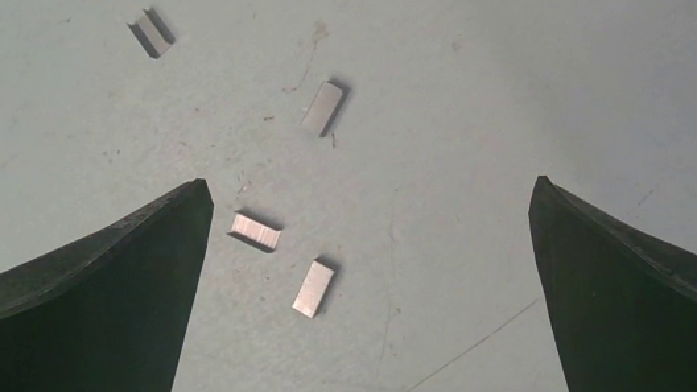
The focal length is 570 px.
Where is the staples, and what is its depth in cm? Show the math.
Position in the image: (322, 106)
Edges: (310, 133), (336, 84)
Size in the image = √((336 - 310)² + (133 - 84)²) = 55 px
Actual size ≈ 2.8 cm
Depth = focal length × actual size / size in the image = 570 × 2.8 / 55 = 29.0 cm
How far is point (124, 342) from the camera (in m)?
0.098
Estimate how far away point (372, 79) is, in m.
0.286
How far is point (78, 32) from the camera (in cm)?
33.0
